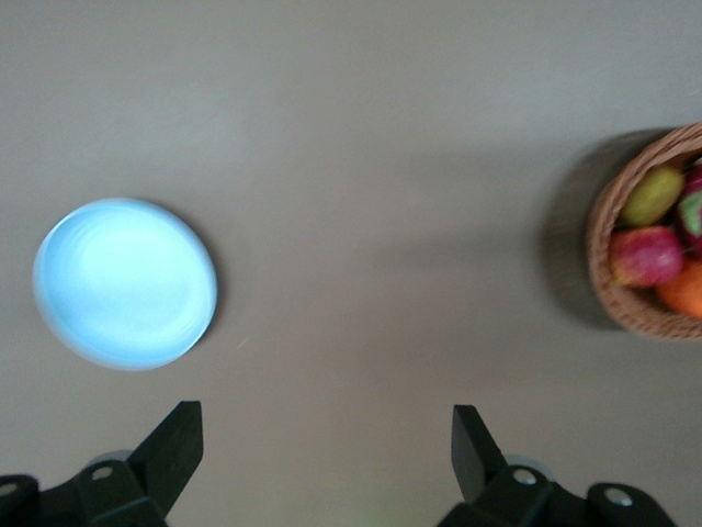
the apple at (647, 257) lateral offset relative to the gripper (cm) ... 31.8 right
the blue plate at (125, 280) lateral offset relative to the gripper (cm) ... 26.2 left
the blue plate distance from viewpoint (cm) ... 50.2
Up or down in image to aim the gripper at the apple at (647, 257) ... up
the apple at (647, 257) along-axis offset from the gripper tips (cm) ... 28.5
EE-frame vertical error the blue plate (cm) ... 1.8 up
